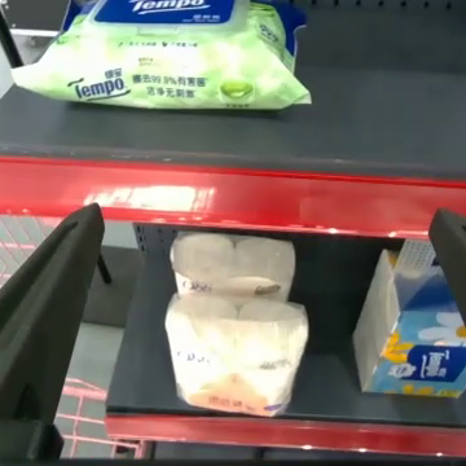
width (the white pack at (236, 335)) (cm): 14.7
